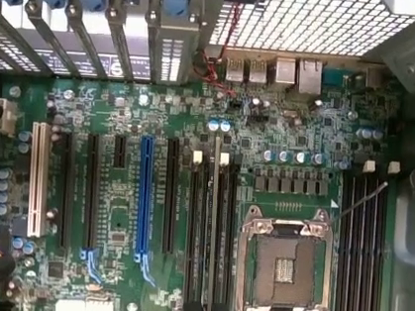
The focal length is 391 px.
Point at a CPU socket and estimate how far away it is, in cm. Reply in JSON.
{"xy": [285, 272], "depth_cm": 31.4}
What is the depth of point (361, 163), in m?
0.315
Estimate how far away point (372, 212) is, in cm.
31.6
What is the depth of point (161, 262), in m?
0.311
